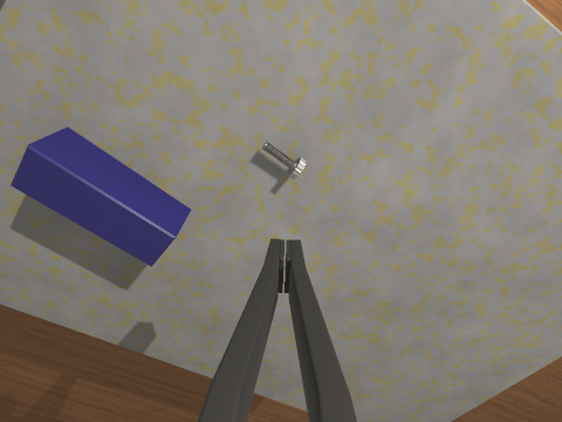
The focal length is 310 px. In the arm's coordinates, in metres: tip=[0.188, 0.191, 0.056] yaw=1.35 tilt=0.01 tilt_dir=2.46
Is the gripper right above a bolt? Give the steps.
Bolt: at (287, 160)
Where the gripper would land: (288, 161)
Offset right in the image ≈ -0.002 m
Offset up in the image ≈ 0.007 m
Image right, in the arm's axes = (cos(yaw), sin(yaw)) = (cos(1.35), sin(1.35)) = (0.219, 0.976)
Image up, in the arm's axes = (-sin(yaw), cos(yaw)) = (-0.976, 0.219)
Move = offset right · image right + offset up · image up = -0.002 · (0.219, 0.976) + 0.007 · (-0.976, 0.219) = (-0.007, 0.000) m
Target = tip + move = (0.188, 0.191) + (-0.007, 0.000) = (0.181, 0.191) m
Length of the move = √((-0.007)² + 0.000²) = 0.007 m
Lined up (within 0.02 m)? 0.007 < 0.02, so yes
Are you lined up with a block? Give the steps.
Block: at (100, 195)
Where the gripper would land: (288, 161)
Offset right in the image ≈ -0.147 m
Offset up in the image ≈ -0.015 m
Image right, in the arm's axes = (cos(yaw), sin(yaw)) = (cos(1.35), sin(1.35)) = (0.219, 0.976)
Image up, in the arm's axes = (-sin(yaw), cos(yaw)) = (-0.976, 0.219)
Move = offset right · image right + offset up · image up = -0.147 · (0.219, 0.976) + (-0.015) · (-0.976, 0.219) = (-0.018, -0.147) m
Target = tip + move = (0.188, 0.191) + (-0.018, -0.147) = (0.170, 0.044) m
Length of the move = √((-0.018)² + (-0.147)²) = 0.148 m
Lined up (within 0.02 m)? 0.148 ≥ 0.02, so no
